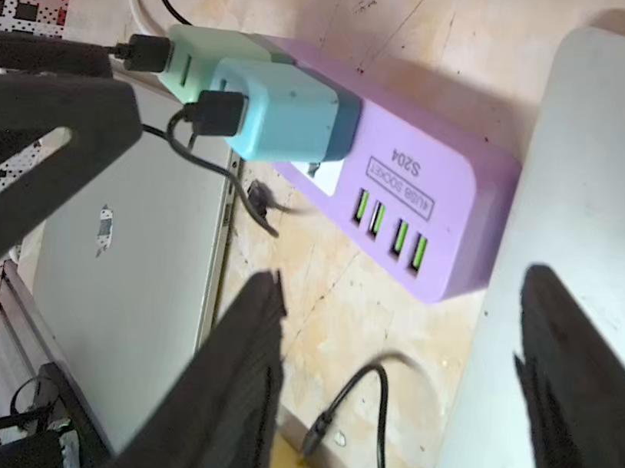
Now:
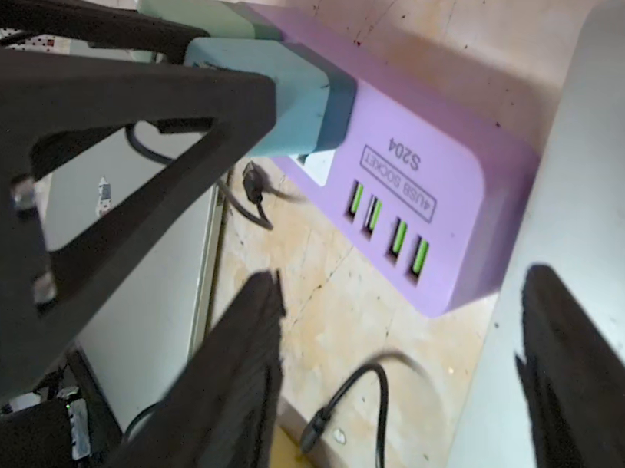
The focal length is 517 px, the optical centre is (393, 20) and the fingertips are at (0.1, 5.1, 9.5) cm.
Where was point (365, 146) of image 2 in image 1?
[370, 157]
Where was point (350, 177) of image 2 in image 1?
[357, 186]
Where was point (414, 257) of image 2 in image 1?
[414, 253]
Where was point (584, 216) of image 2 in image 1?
[559, 211]
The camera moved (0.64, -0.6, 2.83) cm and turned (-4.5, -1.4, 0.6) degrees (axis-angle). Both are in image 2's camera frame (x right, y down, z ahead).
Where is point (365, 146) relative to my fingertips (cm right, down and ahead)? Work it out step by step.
In image 1: (370, 157)
Lens distortion: small
Corrected for the turn = (370, 157) rotated by (4.5, 1.4, -0.6) degrees = (384, 114)
Disparity in y = 114 - 146 = -32 px
Pixels from centre = 114 - 20 = 94 px
Depth = (focal length · move down - pixels from centre · move ahead) / disparity = (517 · (-0.6) - 94 · 2.83) / (-32) = (-310.2 - 266.02) / (-32) = -576.22 / (-32) = 18.0 cm
Right of the camera ≈ -1.0 cm
Down from the camera ≈ 4.1 cm
Offset = (right, down, depth) - fingertips = (-1.0, 4.1, 18.0) - (0.1, 5.1, 9.5) = (-1.1, -1.0, 8.5) cm
Between the fingers? no
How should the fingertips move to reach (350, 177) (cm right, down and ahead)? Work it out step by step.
In image 1: (357, 186)
Lens distortion: small
Corrected for the turn = (357, 186) rotated by (4.5, 1.4, -0.6) degrees = (372, 142)
Disparity in y = 142 - 177 = -35 px
Pixels from centre = 142 - 20 = 122 px
Depth = (focal length · move down - pixels from centre · move ahead) / disparity = (517 · (-0.6) - 122 · 2.83) / (-35) = (-310.2 - 345.26) / (-35) = -655.46 / (-35) = 18.7 cm
Right of the camera ≈ -1.6 cm
Down from the camera ≈ 5.3 cm
Offset = (right, down, depth) - fingertips = (-1.6, 5.3, 18.7) - (0.1, 5.1, 9.5) = (-1.7, 0.2, 9.2) cm
Between the fingers? no
